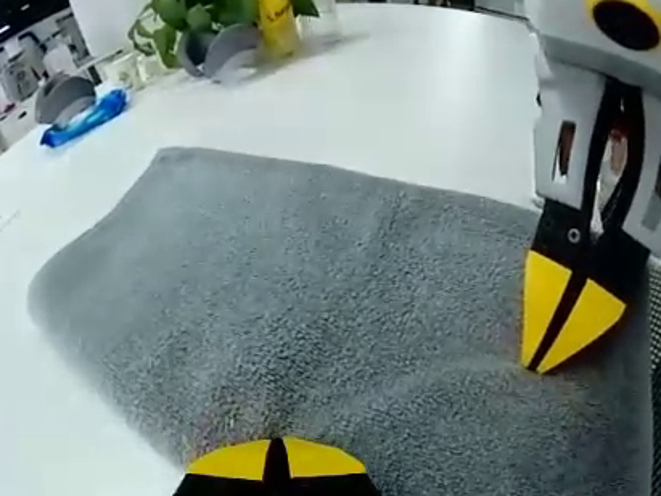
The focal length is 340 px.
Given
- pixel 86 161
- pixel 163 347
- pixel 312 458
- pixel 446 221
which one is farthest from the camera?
pixel 86 161

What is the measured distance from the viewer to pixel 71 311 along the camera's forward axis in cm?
16.6

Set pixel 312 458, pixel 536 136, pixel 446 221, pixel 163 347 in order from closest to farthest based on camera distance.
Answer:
1. pixel 312 458
2. pixel 536 136
3. pixel 163 347
4. pixel 446 221

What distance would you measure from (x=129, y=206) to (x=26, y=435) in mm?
189

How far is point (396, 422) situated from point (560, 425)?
2.76 inches

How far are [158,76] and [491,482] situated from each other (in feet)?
2.497

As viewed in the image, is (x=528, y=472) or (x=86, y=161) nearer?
(x=528, y=472)

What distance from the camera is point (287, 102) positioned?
0.355 m

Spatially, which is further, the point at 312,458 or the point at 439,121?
the point at 439,121

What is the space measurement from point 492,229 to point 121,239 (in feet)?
0.796

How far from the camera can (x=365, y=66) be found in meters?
0.435

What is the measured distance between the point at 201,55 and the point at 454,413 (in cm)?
60.9

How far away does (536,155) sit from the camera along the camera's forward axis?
0.118 m

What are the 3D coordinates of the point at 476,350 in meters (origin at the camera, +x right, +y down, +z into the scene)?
(0.062, 0.041, 0.128)

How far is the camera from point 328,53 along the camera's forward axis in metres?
0.510

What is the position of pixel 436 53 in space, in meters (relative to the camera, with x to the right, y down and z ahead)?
(0.187, -0.328, 0.488)

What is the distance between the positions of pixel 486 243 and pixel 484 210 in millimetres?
28

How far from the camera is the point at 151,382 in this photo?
0.131 metres

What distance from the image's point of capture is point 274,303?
6.13 inches

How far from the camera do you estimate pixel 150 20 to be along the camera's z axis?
46.4 cm

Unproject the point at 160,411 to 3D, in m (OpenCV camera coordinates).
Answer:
(-0.073, 0.070, 0.122)

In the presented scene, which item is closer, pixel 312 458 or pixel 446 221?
pixel 312 458

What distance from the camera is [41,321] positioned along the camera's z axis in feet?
0.539
